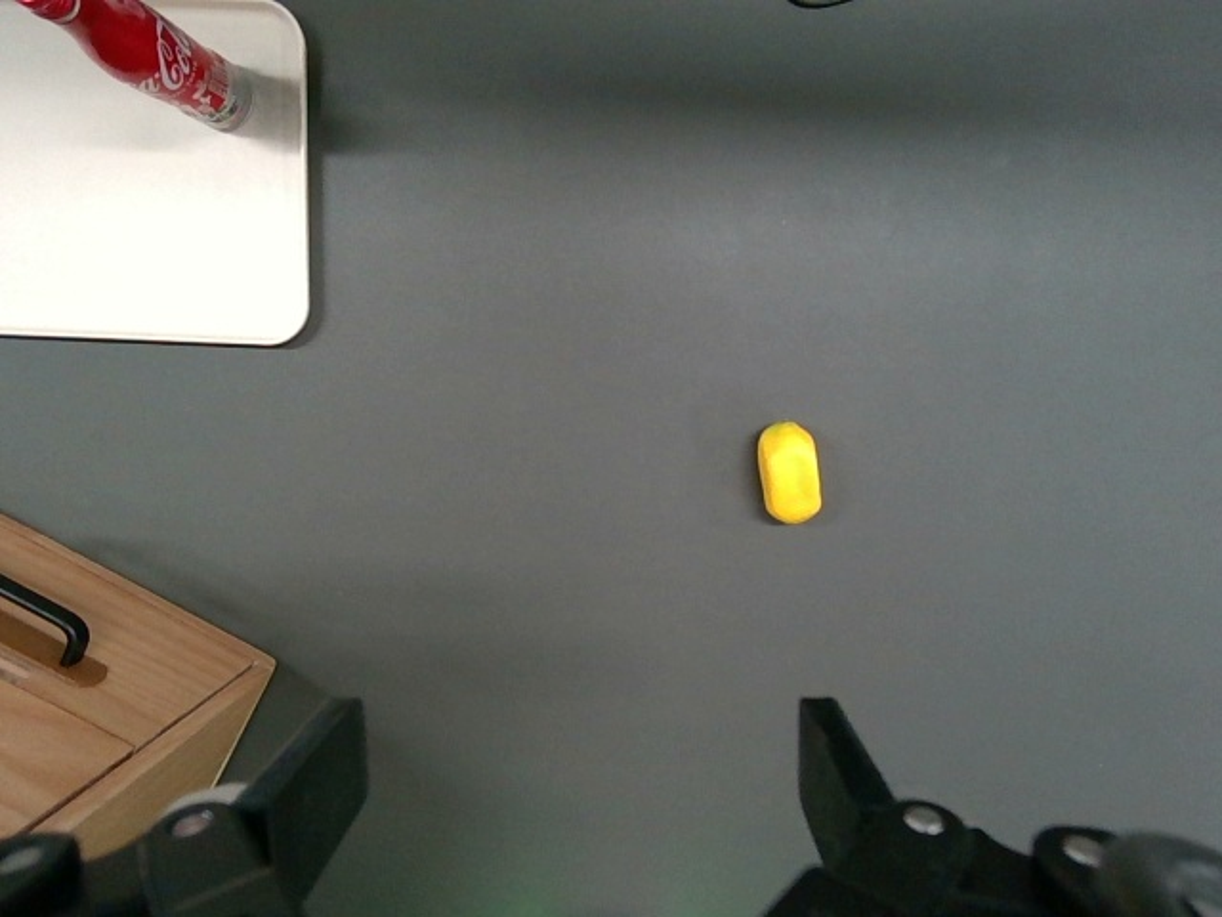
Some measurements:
Operator: will need to grip the lemon, how wide is it
A rough figure will do. Spell it out.
Robot: Five centimetres.
Operator: How much distance separates the camera from the lemon? A rough figure will do. Spell it out.
Robot: Fifty-eight centimetres.
Operator: Tell me how long the lemon is, end to end. A rough figure will do. Spell it out.
Robot: Eight centimetres.
